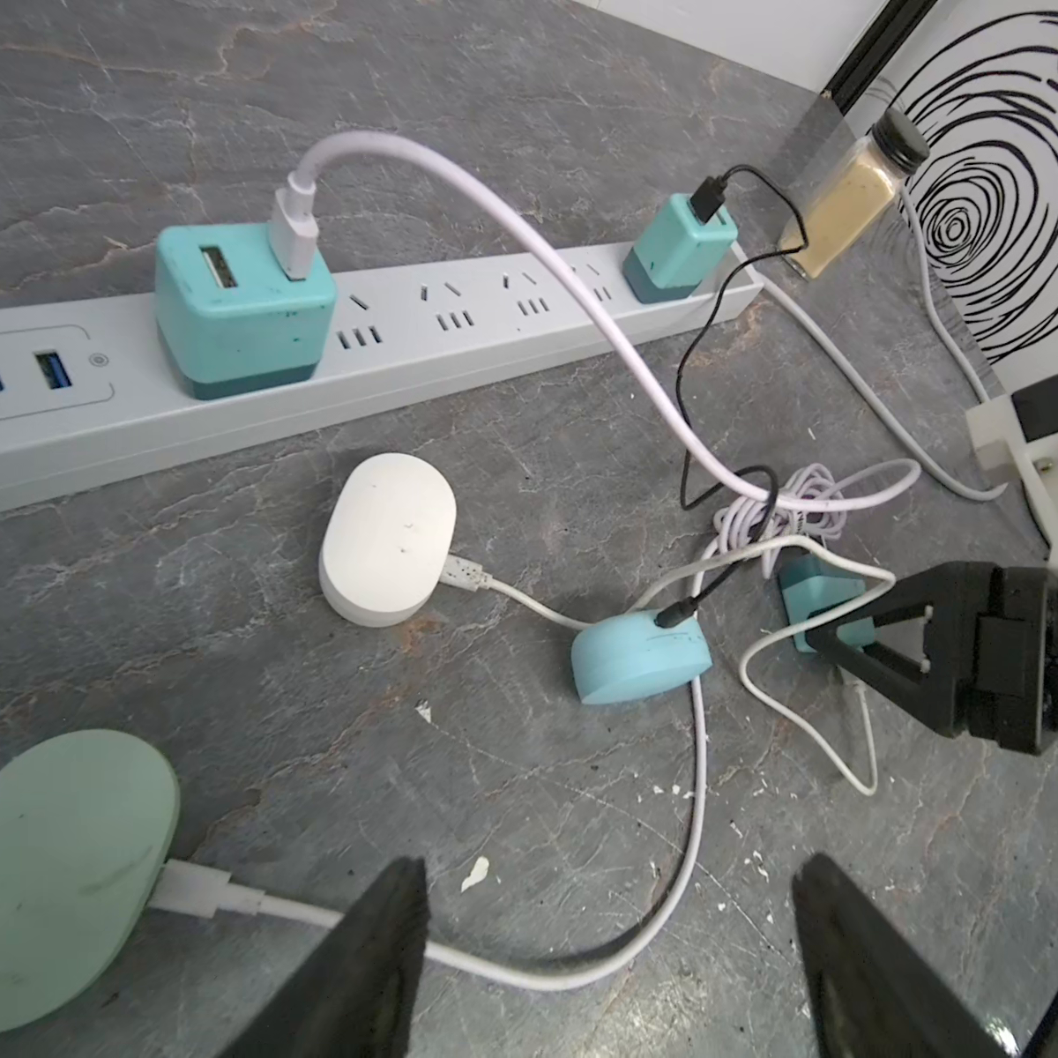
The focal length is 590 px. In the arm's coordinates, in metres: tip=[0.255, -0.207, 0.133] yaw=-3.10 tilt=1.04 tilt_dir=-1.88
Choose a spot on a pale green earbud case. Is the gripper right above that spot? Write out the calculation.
Pale green earbud case: pixel (32, 880)
Where the gripper would land: (414, 866)
Error right in the image ≈ -0.091 m
Error up in the image ≈ -0.002 m
Image right, in the arm's axes = (cos(yaw), sin(yaw)) = (cos(-3.10), sin(-3.10)) = (-0.999, -0.042)
Image up, in the arm's axes = (-sin(yaw), cos(yaw)) = (0.042, -0.999)
Move = error right · image right + error up · image up = -0.091 · (-0.999, -0.042) + (-0.002) · (0.042, -0.999) = (0.091, 0.006) m
Target = tip + move = (0.255, -0.207) + (0.091, 0.006) = (0.346, -0.201) m
Length of the move = √(0.091² + 0.006²) = 0.091 m
Lined up (within 0.02 m)? 0.091 ≥ 0.02, so no
